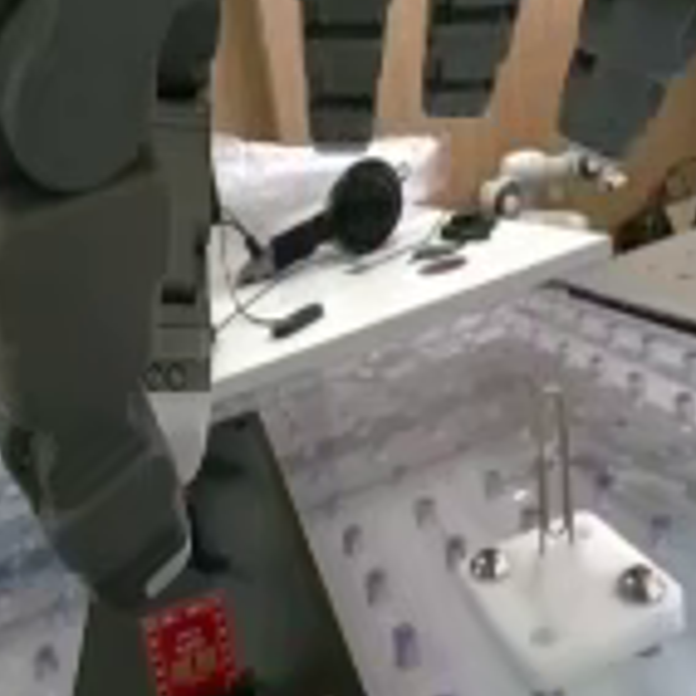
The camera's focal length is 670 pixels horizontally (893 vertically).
Out of the red board at <193, 654> and the long black stand at <281, 575>, the one further from the camera is the long black stand.
Of the white holder at <575, 624> and point <575, 203>, the shallower in depth is the white holder at <575, 624>.
Between point <174, 600> and point <487, 472>, the one more in the foreground is point <174, 600>.
From the lens, point <546, 110> is about 285.8 centimeters away.
Along the camera's viewing axis, point <384, 409> is 30.5 centimeters out.
